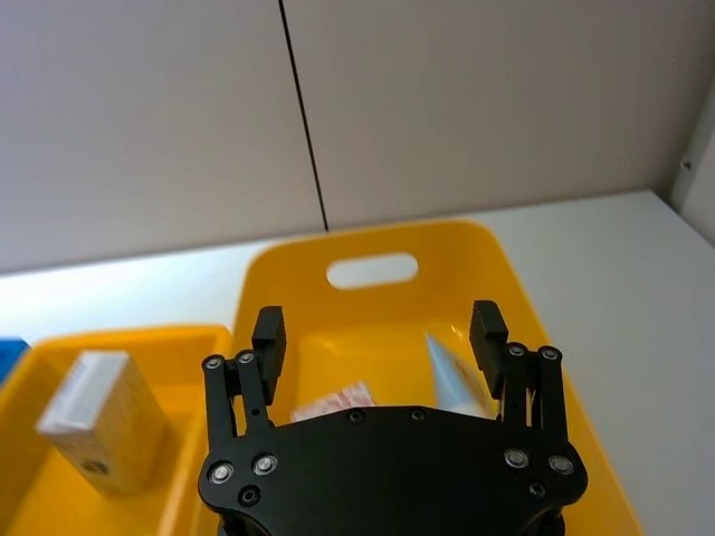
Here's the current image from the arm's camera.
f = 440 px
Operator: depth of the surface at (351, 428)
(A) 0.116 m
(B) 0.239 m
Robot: (A)
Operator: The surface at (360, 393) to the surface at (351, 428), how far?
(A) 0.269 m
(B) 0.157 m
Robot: (A)
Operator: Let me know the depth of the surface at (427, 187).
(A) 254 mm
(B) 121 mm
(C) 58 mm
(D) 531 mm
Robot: (D)
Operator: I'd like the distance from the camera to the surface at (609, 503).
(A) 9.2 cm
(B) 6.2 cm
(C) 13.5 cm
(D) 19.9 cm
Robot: (D)
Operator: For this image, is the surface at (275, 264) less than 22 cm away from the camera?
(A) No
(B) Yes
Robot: (A)
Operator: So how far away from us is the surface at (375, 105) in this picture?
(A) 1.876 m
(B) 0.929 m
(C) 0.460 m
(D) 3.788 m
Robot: (C)
